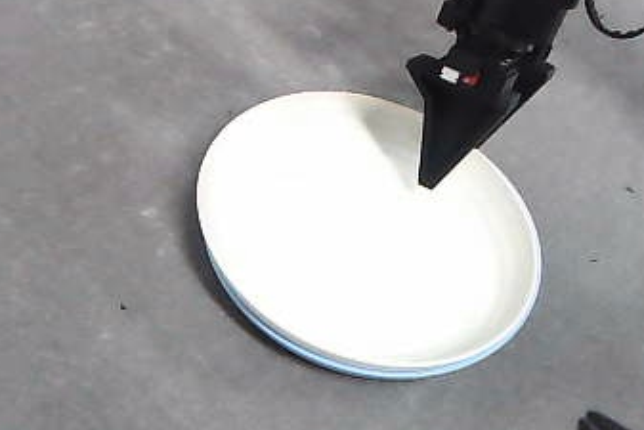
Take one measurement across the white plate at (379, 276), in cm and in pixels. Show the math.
True span ≈ 20.4 cm
Edges: (214, 140), (512, 333)
Span in the image = √((512 − 214)² + (333 − 140)²) = 355 px
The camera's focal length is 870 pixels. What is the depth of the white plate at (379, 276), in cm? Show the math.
Depth = focal length × true span ÷ span in the image = 870 × 20.4 ÷ 355 = 50.0 cm
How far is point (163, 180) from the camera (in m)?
0.540
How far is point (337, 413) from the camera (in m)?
0.458
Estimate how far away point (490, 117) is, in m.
0.489
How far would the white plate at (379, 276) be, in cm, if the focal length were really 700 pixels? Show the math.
Depth = focal length × true span ÷ span in the image = 700 × 20.4 ÷ 355 = 40.2 cm
